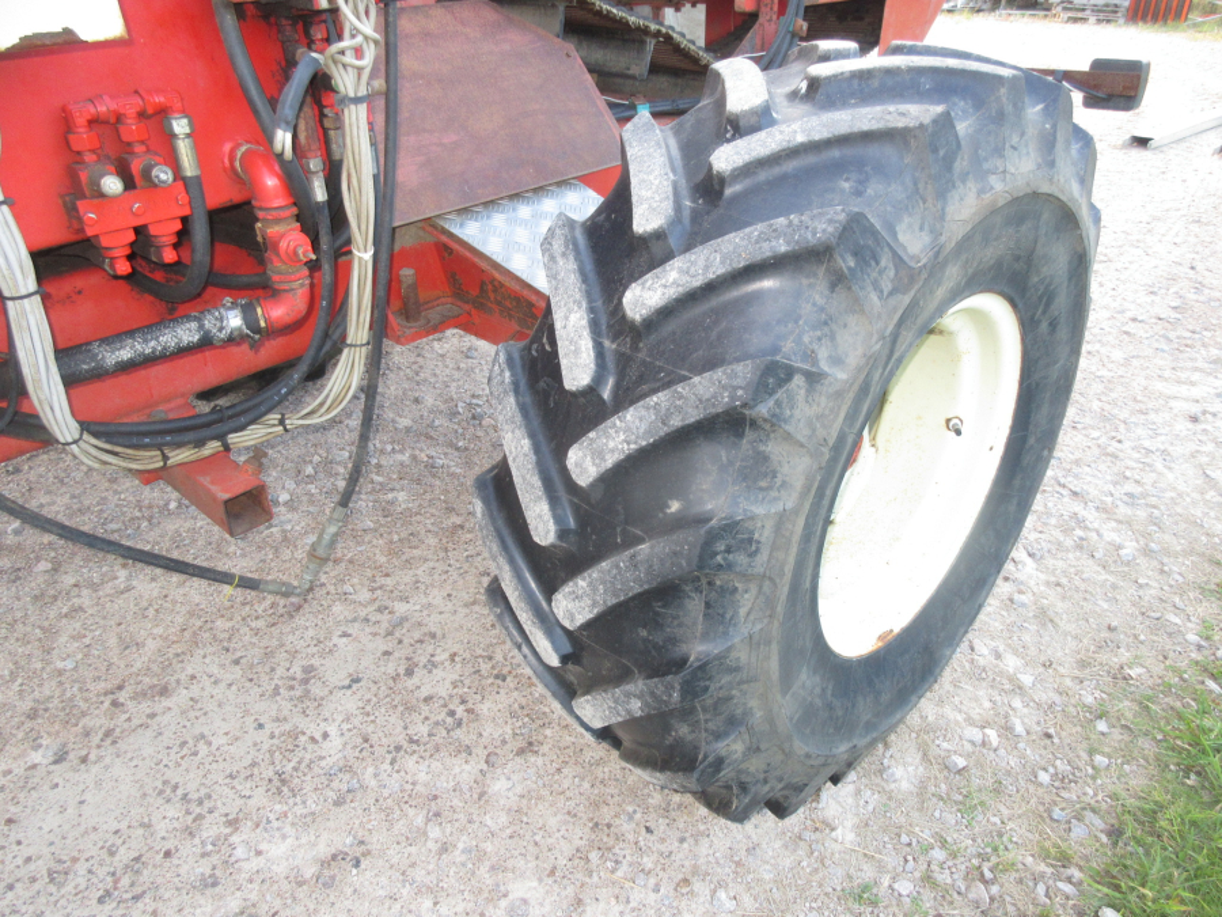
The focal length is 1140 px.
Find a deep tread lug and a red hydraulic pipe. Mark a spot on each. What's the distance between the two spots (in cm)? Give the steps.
Deep tread lug: at (530, 450), depth ~ 162.1 cm
Red hydraulic pipe: at (277, 238), depth ~ 195.5 cm
Gap across the image ~ 58.3 cm
Depth gap = 195.5 - 162.1 = 33.4 cm
Total distance = sqrt(gap across the image**2 + depth gap**2) = sqrt(58.3**2 + 33.4**2) = 67.2 cm
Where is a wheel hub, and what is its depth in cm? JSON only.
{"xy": [921, 476], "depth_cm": 217.9}
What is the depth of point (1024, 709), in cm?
227.1
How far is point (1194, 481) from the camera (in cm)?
294.5
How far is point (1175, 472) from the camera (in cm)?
298.6
